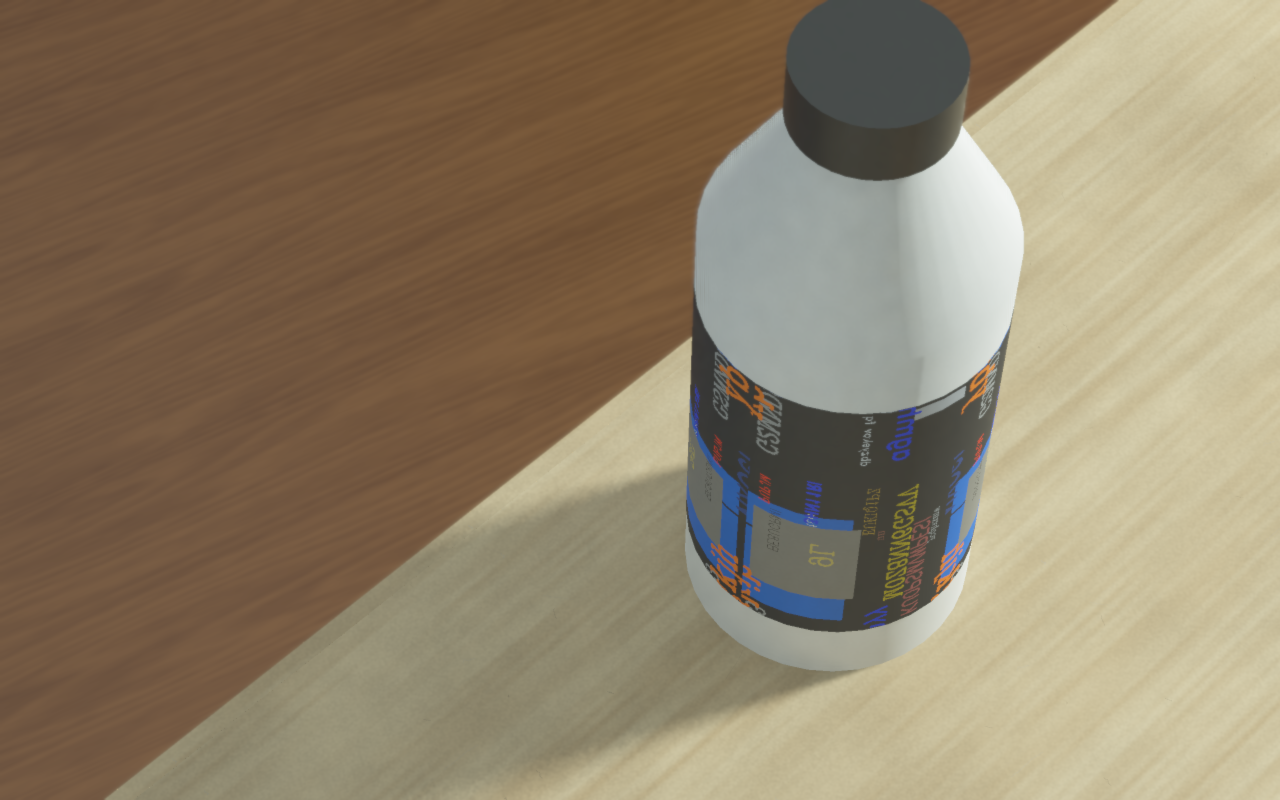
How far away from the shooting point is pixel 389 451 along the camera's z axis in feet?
6.956

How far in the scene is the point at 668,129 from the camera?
229.8 cm

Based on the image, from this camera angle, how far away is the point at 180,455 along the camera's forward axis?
83.35 inches

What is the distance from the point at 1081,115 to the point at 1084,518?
4.30 inches

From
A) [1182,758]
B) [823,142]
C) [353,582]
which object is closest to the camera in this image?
[823,142]

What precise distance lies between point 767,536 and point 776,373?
51 millimetres

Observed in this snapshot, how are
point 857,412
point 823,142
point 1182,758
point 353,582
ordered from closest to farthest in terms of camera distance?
point 823,142, point 857,412, point 1182,758, point 353,582

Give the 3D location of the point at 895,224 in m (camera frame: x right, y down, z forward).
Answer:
(0.042, -0.029, 0.493)

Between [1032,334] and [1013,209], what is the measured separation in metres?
0.119

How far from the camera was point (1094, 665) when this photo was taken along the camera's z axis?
588 millimetres

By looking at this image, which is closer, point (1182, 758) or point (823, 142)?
point (823, 142)

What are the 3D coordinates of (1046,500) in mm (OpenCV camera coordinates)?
(83, 21, 611)

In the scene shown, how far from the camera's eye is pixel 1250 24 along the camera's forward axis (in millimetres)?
688

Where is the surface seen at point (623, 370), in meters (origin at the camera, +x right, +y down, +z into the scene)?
(-0.012, -0.021, 2.163)

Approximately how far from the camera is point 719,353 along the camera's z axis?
524mm

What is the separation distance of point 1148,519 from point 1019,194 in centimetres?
8.8

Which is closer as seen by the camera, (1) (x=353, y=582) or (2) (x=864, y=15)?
(2) (x=864, y=15)

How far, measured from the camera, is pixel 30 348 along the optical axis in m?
2.171

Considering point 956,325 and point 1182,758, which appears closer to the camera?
point 956,325

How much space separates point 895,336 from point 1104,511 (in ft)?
0.407

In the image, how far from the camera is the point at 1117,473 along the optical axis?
615 mm

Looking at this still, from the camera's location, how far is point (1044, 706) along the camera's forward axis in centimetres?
58.3

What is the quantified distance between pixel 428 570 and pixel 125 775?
4.645 ft
